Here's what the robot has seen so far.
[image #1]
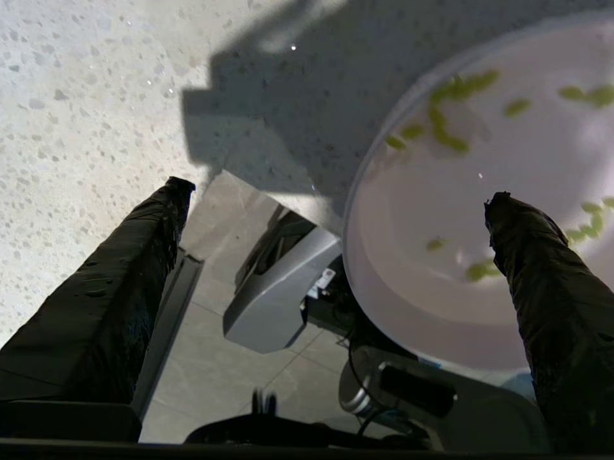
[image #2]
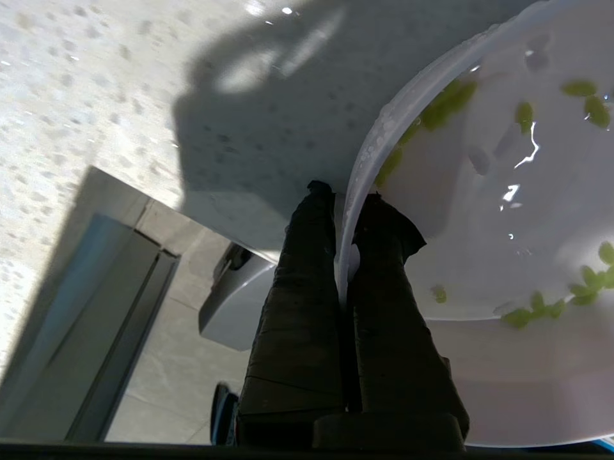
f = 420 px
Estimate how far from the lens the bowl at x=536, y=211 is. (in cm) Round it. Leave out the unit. 14
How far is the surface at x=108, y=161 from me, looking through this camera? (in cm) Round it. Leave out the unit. 13
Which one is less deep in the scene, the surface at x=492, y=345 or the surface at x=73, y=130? surface at x=73, y=130
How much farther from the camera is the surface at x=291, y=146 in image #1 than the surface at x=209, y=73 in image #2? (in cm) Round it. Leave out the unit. 5
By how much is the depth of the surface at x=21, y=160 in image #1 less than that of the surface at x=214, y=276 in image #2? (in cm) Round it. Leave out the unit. 106
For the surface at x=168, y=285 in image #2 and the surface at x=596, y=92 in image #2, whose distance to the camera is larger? surface at x=168, y=285 in image #2
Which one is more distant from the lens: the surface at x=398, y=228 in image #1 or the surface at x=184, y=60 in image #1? surface at x=398, y=228 in image #1
